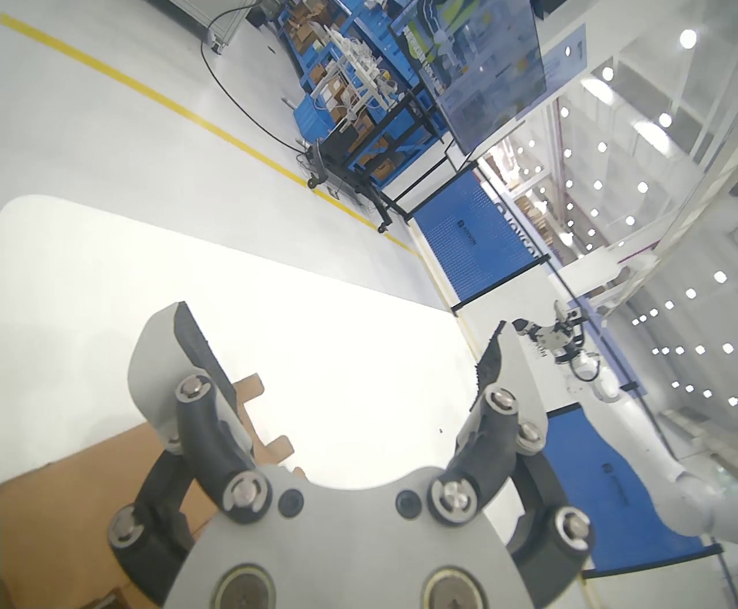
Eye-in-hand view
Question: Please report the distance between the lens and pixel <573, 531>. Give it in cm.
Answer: About 5.8 cm

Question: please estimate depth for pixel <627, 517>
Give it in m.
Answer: About 2.150 m

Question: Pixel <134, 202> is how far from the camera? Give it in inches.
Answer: About 37.5 in

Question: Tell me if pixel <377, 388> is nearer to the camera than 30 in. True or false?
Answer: True

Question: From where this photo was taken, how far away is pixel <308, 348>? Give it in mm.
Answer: About 329 mm

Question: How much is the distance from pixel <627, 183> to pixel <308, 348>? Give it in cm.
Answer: About 619.5 cm

